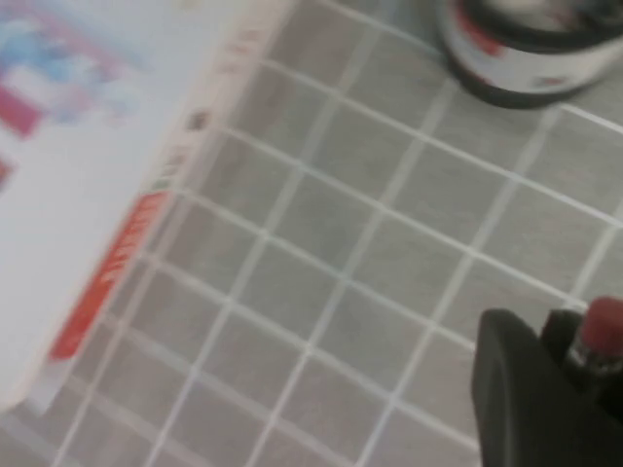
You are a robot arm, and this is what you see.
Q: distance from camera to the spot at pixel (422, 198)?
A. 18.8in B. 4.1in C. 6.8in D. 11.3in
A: D
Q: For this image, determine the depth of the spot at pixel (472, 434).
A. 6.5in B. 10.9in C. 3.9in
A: B
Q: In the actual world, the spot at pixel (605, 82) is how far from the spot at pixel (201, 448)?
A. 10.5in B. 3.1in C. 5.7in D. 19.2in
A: A
